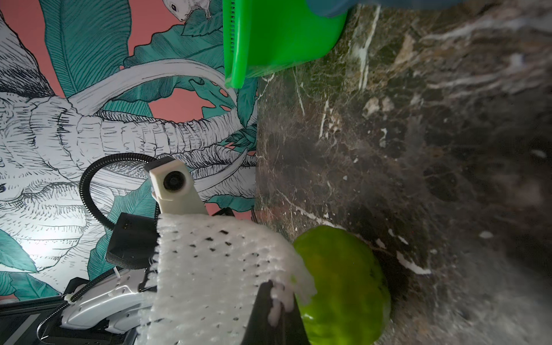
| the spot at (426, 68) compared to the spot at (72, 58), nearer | the spot at (426, 68) |
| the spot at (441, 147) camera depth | 100 millimeters |
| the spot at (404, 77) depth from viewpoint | 118 millimeters |
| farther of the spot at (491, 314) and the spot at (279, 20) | the spot at (279, 20) |
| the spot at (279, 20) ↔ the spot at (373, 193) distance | 140 millimeters |
